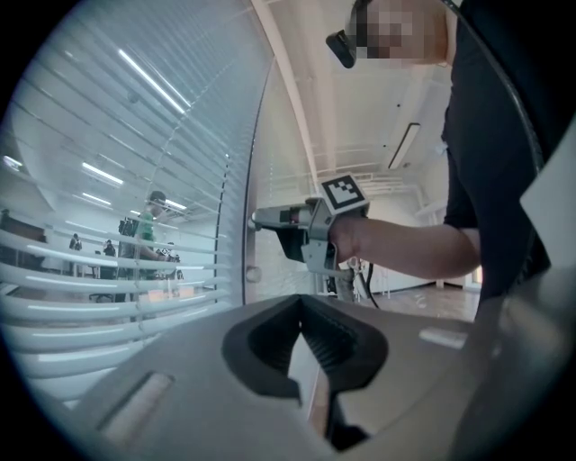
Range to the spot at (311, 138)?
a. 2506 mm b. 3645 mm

a. 2506 mm

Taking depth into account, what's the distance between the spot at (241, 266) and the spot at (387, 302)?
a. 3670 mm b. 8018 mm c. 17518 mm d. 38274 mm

a. 3670 mm

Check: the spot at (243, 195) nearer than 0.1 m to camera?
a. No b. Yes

a. No

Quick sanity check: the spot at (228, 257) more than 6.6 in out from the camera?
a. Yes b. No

a. Yes

